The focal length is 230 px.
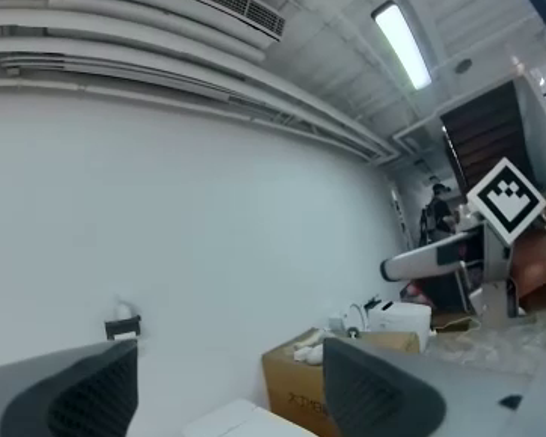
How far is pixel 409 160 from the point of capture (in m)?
4.08

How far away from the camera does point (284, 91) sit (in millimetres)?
1590

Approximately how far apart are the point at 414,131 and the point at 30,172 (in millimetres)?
4195

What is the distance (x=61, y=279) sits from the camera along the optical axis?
0.72 m

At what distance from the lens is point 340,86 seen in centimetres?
211.0

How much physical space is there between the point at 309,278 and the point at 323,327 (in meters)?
0.44

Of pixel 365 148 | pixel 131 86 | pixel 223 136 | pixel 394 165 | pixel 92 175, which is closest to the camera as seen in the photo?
pixel 92 175

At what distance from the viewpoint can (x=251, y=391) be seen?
1.19m

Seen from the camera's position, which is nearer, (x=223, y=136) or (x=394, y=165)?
(x=223, y=136)

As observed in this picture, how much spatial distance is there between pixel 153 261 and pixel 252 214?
78.1cm

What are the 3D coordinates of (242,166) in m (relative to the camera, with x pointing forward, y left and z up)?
(1.699, 0.229, 0.400)

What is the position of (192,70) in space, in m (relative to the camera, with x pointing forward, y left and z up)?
(1.192, 0.457, 0.919)

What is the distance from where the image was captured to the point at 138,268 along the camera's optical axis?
984mm

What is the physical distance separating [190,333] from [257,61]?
174.0 cm

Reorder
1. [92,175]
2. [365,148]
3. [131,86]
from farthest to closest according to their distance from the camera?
[365,148]
[131,86]
[92,175]

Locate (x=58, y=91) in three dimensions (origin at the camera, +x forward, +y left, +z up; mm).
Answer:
(891, 1239, 808)

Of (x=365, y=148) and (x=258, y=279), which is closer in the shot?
(x=258, y=279)

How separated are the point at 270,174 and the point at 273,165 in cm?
11.9

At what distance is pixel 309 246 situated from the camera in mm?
1964

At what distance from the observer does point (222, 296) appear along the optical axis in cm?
126.3

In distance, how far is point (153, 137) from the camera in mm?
1258

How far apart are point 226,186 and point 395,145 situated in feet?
10.00

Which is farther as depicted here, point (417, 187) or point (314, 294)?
point (417, 187)
